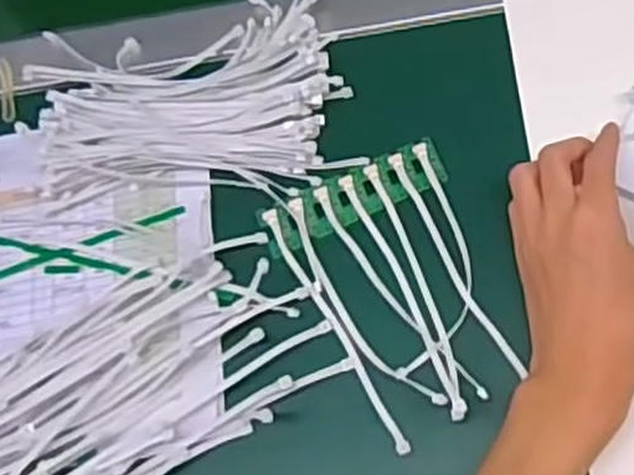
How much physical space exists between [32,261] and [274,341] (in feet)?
0.516

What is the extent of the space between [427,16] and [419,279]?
0.180 m

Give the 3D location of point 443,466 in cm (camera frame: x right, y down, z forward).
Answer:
(6.8, 11.9, 44.5)

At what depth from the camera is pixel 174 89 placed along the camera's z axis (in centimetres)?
55.7

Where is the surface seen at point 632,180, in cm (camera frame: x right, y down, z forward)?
(18.4, -3.2, 46.3)

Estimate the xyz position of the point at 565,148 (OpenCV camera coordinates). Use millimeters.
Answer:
(140, -50, 454)

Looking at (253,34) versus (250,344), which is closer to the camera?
(250,344)

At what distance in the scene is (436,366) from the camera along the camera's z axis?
0.461m

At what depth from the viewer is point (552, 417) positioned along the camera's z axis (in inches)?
15.59

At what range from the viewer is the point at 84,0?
46.60 inches

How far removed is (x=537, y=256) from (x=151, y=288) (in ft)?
0.723

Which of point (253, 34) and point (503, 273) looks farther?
point (253, 34)

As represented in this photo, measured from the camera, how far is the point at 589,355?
0.402m

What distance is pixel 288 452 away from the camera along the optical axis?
476 millimetres

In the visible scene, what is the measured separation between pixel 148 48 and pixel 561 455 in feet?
1.229

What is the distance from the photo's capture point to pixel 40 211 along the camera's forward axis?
0.549m

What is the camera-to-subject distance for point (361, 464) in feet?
1.521

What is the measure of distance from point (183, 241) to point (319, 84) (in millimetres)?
123

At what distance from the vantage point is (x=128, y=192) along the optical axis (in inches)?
21.48

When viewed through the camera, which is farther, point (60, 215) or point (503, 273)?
point (60, 215)

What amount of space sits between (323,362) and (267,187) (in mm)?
111
